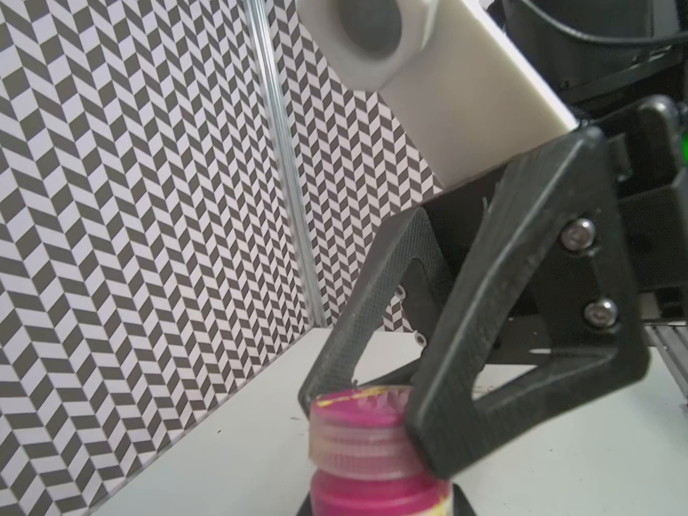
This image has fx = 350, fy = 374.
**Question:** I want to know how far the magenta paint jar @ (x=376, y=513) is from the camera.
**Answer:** around 6.4 cm

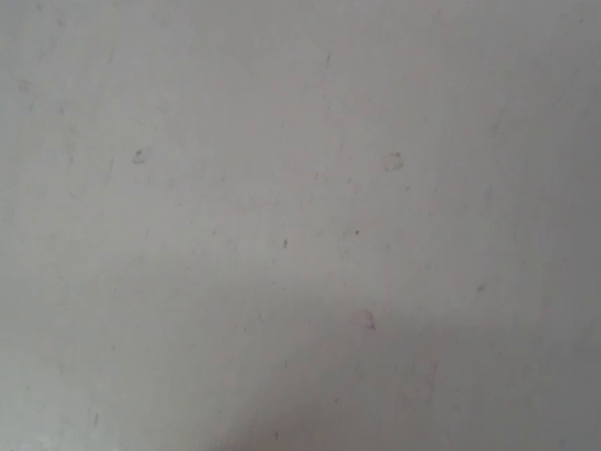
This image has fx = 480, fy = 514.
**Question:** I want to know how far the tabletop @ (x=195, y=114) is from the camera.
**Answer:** around 10.7 cm

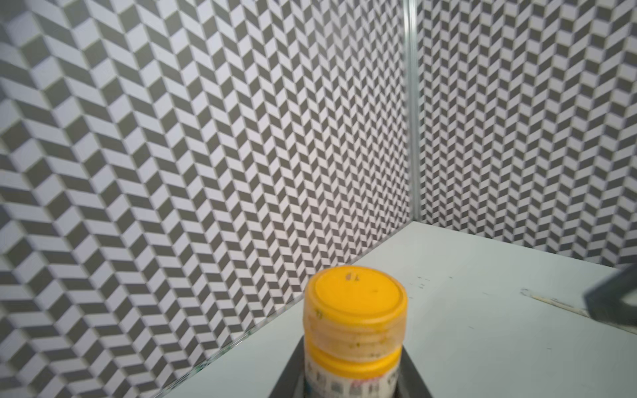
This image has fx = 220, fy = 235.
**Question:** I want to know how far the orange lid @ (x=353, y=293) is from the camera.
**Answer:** around 7.3 cm

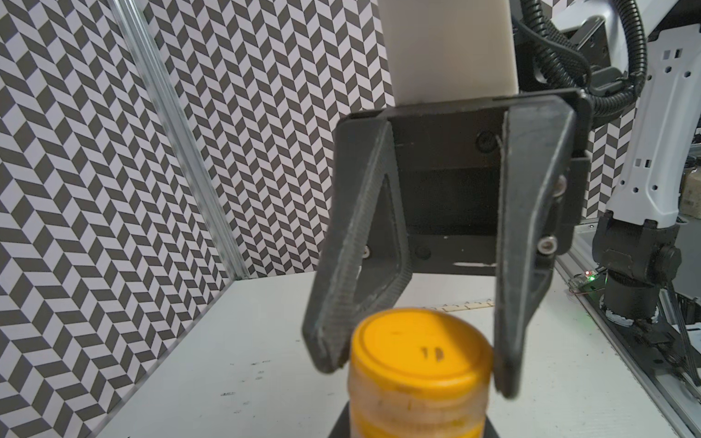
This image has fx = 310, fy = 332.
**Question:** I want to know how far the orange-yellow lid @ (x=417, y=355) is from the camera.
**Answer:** around 6.6 cm

